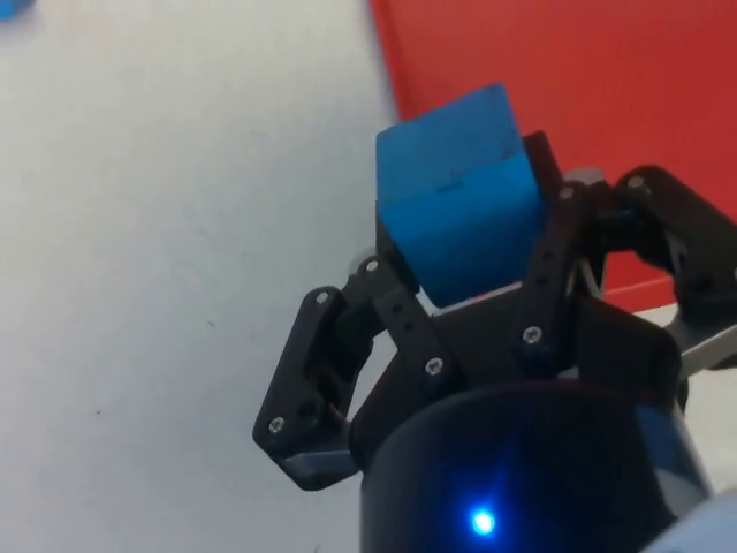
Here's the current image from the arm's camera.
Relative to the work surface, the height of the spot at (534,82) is 0 mm.
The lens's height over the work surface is 374 mm.
